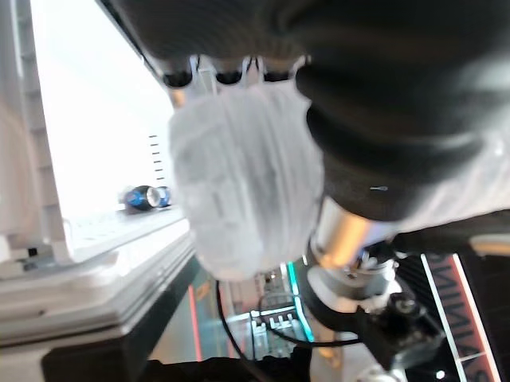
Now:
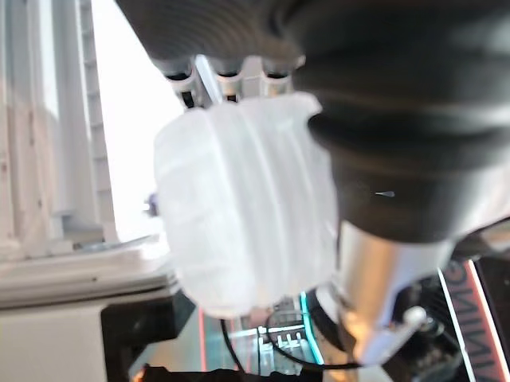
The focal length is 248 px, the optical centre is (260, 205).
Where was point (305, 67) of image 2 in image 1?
on the gripper
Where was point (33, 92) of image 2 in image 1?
out of view
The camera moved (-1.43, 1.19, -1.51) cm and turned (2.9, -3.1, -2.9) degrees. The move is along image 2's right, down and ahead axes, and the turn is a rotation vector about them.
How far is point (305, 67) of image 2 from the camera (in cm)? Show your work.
Same point in image 1: it moves with the camera, so can't triangulate
Depth ≈ 6.0 cm
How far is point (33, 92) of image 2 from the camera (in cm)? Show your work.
Same point in image 1: out of view, so can't triangulate
Depth ≈ 22.8 cm
